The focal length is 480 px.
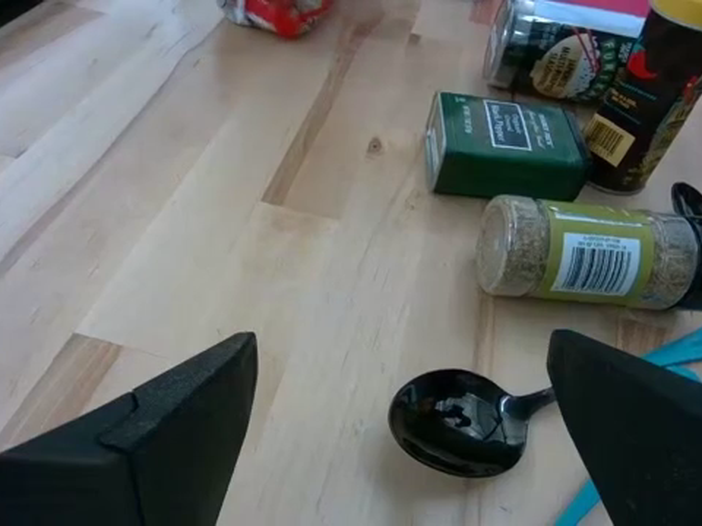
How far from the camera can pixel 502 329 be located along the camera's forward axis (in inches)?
8.35

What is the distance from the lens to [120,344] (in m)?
0.19

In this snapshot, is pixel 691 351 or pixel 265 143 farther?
pixel 265 143

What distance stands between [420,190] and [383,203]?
25 mm

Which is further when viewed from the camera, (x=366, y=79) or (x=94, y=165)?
(x=366, y=79)

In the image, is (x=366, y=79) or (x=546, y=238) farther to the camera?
(x=366, y=79)

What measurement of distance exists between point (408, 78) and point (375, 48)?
0.04 m

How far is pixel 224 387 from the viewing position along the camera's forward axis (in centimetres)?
8.7

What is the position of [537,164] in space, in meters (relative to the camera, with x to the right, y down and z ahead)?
(0.096, -0.051, 0.243)

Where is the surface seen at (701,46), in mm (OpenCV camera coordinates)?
(159, -99, 210)

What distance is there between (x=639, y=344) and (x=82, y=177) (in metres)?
0.29

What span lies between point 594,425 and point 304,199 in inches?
7.54

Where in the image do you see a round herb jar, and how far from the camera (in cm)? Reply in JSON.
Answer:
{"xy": [591, 252], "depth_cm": 19.2}

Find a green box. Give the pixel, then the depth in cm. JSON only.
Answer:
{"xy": [503, 143], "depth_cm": 24.6}

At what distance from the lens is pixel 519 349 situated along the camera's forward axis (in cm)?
20.6

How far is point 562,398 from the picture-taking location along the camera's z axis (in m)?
0.10

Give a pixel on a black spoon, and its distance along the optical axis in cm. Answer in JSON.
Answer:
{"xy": [458, 424], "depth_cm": 15.7}

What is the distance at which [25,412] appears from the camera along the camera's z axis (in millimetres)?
172

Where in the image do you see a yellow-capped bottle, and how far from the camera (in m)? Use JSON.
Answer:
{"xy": [673, 88], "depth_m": 0.228}

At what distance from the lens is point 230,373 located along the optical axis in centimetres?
9.0

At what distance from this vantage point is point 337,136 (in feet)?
0.95
